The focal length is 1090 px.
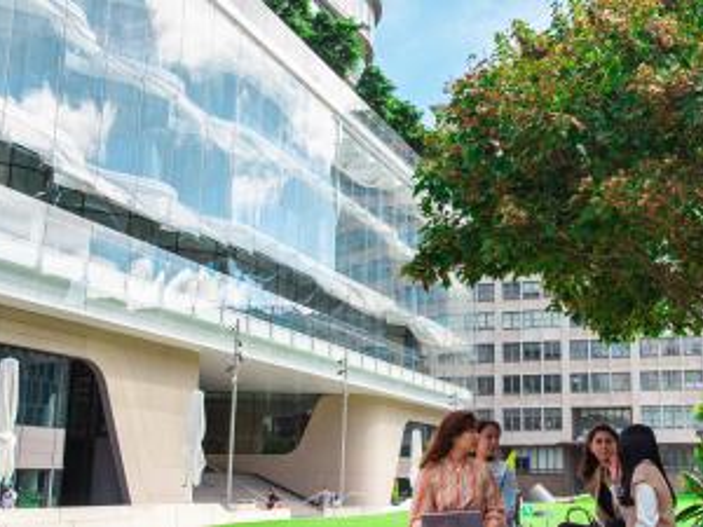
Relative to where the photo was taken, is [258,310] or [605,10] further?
[258,310]

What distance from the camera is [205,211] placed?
35589 mm

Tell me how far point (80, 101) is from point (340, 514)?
20.2 m

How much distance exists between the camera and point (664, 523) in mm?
6694

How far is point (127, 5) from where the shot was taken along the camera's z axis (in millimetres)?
32814

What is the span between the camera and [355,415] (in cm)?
4985

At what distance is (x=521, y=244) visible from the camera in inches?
427

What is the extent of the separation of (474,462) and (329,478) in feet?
145

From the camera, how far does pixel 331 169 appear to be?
4558 cm

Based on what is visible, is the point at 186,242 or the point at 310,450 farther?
the point at 310,450

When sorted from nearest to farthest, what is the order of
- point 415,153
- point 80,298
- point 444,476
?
point 444,476 < point 80,298 < point 415,153

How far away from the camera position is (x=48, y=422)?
31.1 m

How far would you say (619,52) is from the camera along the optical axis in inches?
409

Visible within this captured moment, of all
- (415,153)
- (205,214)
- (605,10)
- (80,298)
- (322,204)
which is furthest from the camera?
(415,153)

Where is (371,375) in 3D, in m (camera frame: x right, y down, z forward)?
(0.89, 4.91, 47.53)

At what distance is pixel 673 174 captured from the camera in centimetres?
1019

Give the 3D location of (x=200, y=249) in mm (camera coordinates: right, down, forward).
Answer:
(-5142, -482, 37859)

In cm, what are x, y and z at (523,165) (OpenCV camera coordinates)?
(172, -98, 1075)

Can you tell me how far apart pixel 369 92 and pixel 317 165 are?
14757 mm

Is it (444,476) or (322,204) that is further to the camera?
(322,204)

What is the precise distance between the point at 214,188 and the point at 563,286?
24.2 m

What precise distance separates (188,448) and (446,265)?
21650mm

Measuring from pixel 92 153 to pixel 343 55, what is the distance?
2444cm
